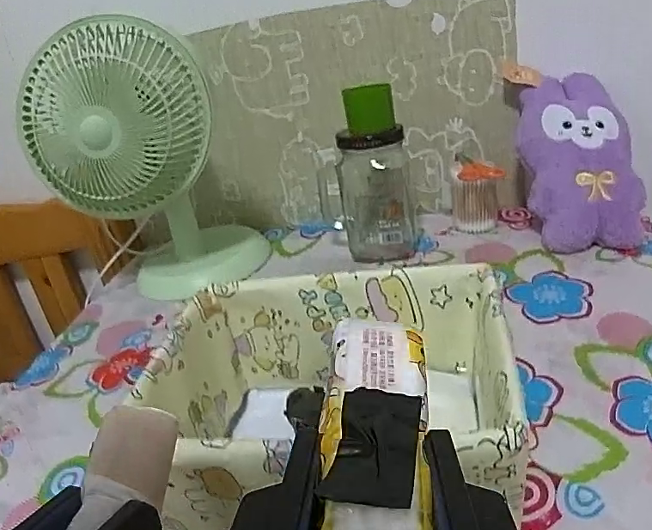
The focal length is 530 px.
Point x=410, y=197 appears at a camera distance of 55 centimetres.
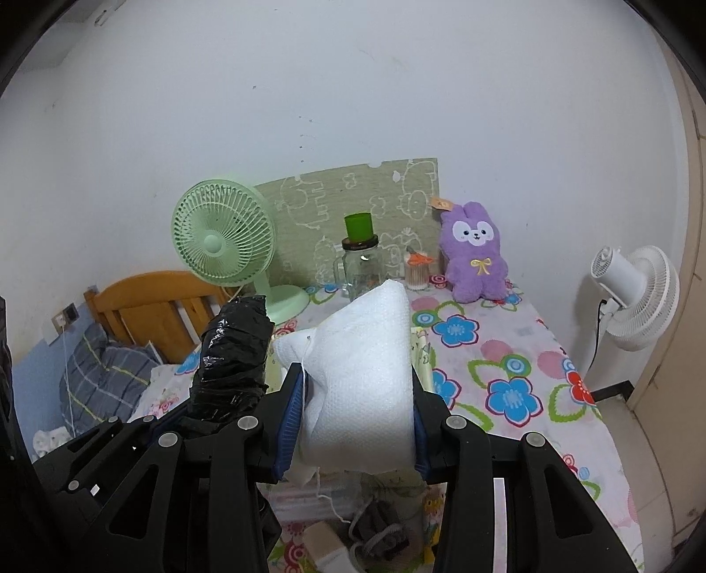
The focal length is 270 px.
Point x=212, y=97 appears at a camera distance of 48 centimetres.
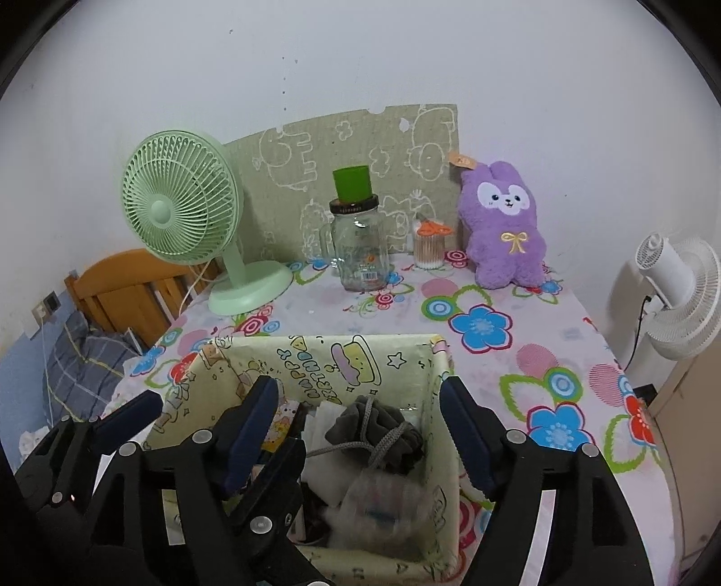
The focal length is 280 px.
Point x=423, y=164 appears at a camera distance of 44 centimetres.
